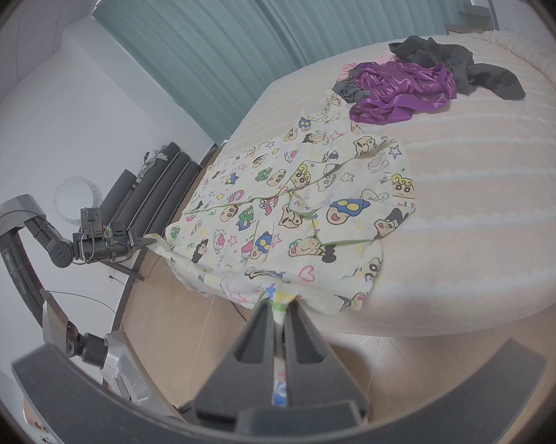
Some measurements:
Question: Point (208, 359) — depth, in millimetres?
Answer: roughly 652 millimetres

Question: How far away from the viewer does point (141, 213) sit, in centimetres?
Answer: roughly 143.4 centimetres

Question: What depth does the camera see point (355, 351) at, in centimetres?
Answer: roughly 43.6 centimetres

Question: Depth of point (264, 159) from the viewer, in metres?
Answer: roughly 0.436 metres

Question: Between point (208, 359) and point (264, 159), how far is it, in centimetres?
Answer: roughly 93.6 centimetres

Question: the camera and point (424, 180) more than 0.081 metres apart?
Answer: yes

